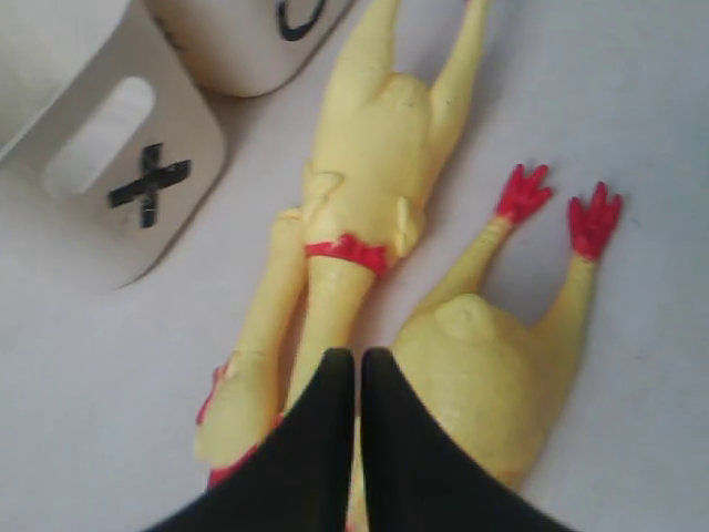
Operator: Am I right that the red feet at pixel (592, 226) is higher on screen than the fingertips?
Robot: Yes.
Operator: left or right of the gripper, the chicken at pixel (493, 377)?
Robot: Relative to the gripper, the chicken at pixel (493, 377) is on the right.
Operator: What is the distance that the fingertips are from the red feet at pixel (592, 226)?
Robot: Distance from the claw tips to the red feet at pixel (592, 226) is estimated at 0.229 m.
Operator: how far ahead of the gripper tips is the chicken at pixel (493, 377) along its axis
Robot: Along where the gripper points, the separation between its tips and the chicken at pixel (493, 377) is 0.087 m.
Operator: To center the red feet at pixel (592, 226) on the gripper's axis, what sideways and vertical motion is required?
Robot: Aligning the claw with the red feet at pixel (592, 226) in the gripper frame takes 0.130 m to the right and 0.028 m down.
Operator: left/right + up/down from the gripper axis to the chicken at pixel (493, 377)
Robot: The in-plane displacement from the gripper axis to the chicken at pixel (493, 377) amounts to 0.055 m to the right and 0.058 m down.
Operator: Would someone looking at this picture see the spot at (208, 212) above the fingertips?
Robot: Yes.
